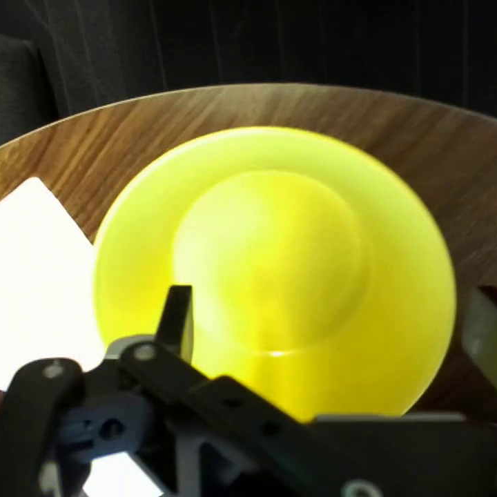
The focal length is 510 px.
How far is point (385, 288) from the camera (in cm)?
27.8
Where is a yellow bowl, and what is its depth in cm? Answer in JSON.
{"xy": [267, 218], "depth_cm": 29.0}
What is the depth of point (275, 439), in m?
0.082
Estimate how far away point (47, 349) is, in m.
0.341
